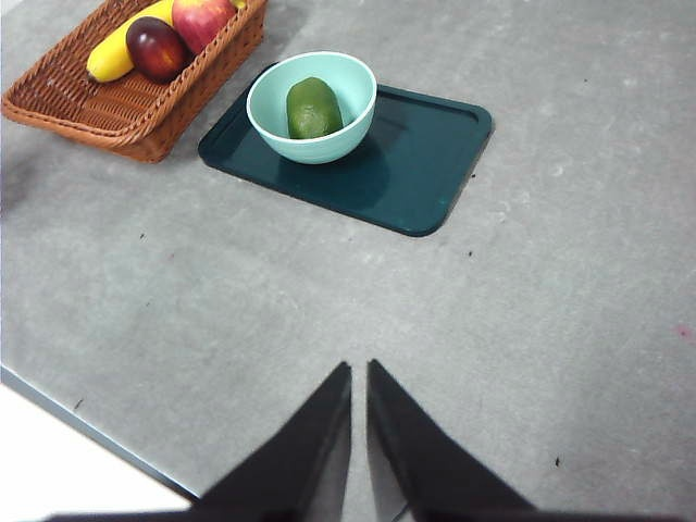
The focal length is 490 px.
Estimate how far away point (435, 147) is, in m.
0.471
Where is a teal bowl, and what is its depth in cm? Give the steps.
Pixel: (327, 147)
Edge pixels: (246, 107), (374, 107)
Size in pixels = 374 - 246 = 128 px
Real size ≈ 11.4 cm
Depth = focal length * real size / size in pixels = 490 * 11.4 / 128 = 43.6 cm
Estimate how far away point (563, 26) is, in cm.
55.1
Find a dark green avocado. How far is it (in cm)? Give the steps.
Pixel: (313, 107)
Edge pixels: (286, 110), (338, 105)
Size in pixels = sqrt((338 - 286)^2 + (110 - 105)^2) = 52 px
Real size ≈ 4.8 cm
Depth = focal length * real size / size in pixels = 490 * 4.8 / 52 = 45.2 cm
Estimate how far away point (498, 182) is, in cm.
44.4
